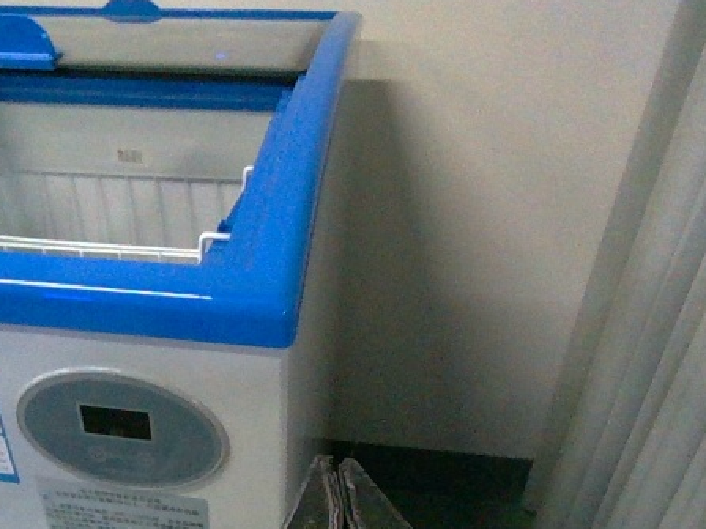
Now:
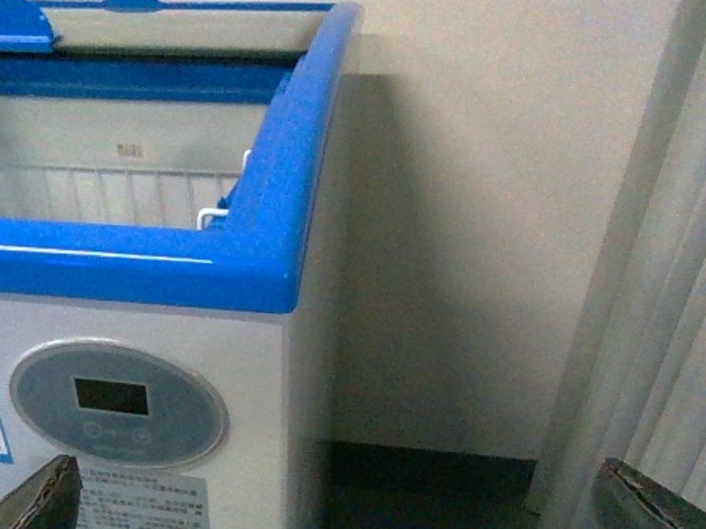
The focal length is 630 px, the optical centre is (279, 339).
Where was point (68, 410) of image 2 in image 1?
[73, 434]
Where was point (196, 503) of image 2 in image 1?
[197, 522]
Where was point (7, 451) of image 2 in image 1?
[13, 471]
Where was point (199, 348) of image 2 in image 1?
[200, 379]
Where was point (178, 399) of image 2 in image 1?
[181, 425]
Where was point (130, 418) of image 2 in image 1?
[134, 442]
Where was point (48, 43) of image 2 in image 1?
[49, 60]
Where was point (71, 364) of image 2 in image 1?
[77, 392]
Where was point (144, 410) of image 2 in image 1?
[147, 435]
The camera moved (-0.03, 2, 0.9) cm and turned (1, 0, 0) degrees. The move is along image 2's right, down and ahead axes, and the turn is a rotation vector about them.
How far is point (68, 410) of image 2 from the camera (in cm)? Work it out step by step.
Match in image 1: (73, 434)
Lens distortion: small
Corrected for the turn = (73, 434) rotated by (-1, 0, 0) degrees = (72, 445)
Disparity in y = 445 - 410 = 35 px
Pixels from centre = 445 - 339 = 106 px
Depth = (focal length * move down - pixels from centre * move ahead) / disparity = (630 * 2 - 106 * 0.9) / 35 = (1260 - 95.4) / 35 = 1164.6 / 35 = 33.3 cm
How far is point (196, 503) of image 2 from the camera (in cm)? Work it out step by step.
Match in image 1: (197, 522)
Lens distortion: small
Corrected for the turn = (197, 522) rotated by (-1, 0, 0) degrees = (197, 534)
Disparity in y = 534 - 503 = 31 px
Pixels from centre = 534 - 339 = 195 px
Depth = (focal length * move down - pixels from centre * move ahead) / disparity = (630 * 2 - 195 * 0.9) / 31 = (1260 - 175.5) / 31 = 1084.5 / 31 = 35.0 cm
